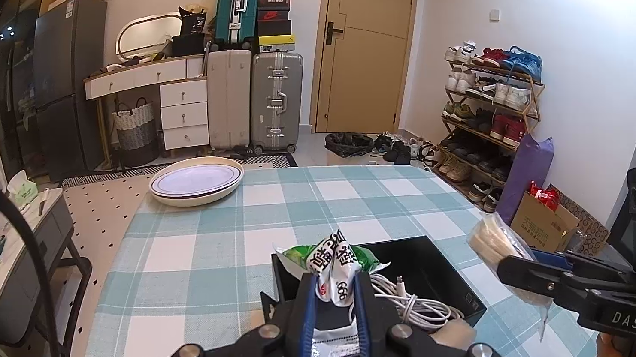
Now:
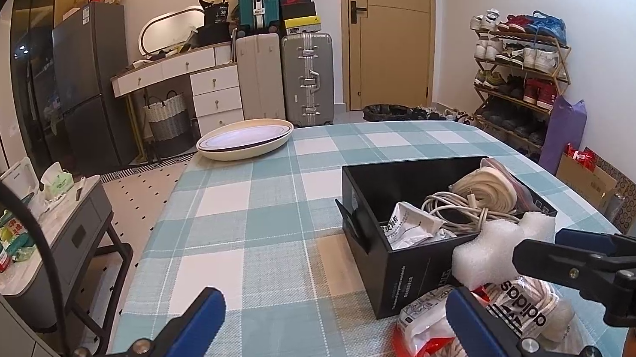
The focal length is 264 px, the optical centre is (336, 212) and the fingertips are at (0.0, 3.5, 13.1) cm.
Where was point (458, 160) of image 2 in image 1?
[394, 243]
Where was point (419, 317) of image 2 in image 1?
out of view
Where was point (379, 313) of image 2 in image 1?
out of view
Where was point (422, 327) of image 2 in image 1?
out of view
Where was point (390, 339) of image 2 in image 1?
out of view
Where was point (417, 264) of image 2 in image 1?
out of view
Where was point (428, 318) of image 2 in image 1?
out of view
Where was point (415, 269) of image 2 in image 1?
out of view
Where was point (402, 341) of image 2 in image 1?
out of view
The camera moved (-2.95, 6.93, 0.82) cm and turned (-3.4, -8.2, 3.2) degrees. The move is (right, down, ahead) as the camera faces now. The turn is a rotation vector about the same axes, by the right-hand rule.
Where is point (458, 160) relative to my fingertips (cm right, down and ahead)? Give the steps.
Match in image 1: (394, 243)
Lens distortion: too large to triangulate
Depth ≈ 26.3 cm
Right of the camera ≈ 13.3 cm
Down from the camera ≈ -5.7 cm
From the fingertips = (right, down, depth) - fingertips = (13.3, -5.7, 26.3) - (0.0, 3.5, 13.1) = (13.3, -9.2, 13.2) cm
Would closing now pinch that exact spot? no
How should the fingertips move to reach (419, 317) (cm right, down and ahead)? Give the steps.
Match in image 1: out of view, so can't triangulate
Depth ≈ 14.7 cm
Right of the camera ≈ 5.0 cm
Down from the camera ≈ 6.4 cm
From the fingertips = (right, down, depth) - fingertips = (5.0, 6.4, 14.7) - (0.0, 3.5, 13.1) = (5.0, 2.9, 1.6) cm
Would closing now pinch that exact spot? no
